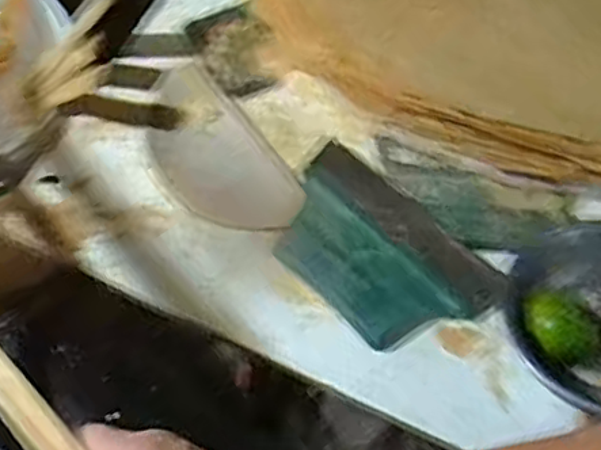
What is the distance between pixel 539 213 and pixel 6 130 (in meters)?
0.540

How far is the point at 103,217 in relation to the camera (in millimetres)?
689

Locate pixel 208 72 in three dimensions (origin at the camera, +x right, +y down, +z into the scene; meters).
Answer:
(-0.094, -0.154, 0.775)

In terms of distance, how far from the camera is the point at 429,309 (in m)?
0.680

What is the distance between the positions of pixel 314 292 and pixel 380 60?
23.3cm

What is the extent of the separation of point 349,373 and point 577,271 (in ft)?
0.718

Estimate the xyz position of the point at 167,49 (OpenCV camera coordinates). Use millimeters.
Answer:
(-141, -185, 801)

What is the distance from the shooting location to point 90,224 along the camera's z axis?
0.684 meters

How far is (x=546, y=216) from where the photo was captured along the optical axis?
74.5cm

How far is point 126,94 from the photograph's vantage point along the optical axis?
2.464 ft

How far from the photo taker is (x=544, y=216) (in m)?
0.745

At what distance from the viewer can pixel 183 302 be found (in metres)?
0.670

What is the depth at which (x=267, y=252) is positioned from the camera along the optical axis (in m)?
0.692

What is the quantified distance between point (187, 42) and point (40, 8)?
0.176m

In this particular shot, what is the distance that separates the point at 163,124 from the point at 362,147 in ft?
0.635

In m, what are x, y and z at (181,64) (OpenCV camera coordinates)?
(-0.122, -0.163, 0.776)

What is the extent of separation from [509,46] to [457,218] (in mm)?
181

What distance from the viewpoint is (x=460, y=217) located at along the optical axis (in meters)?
0.737
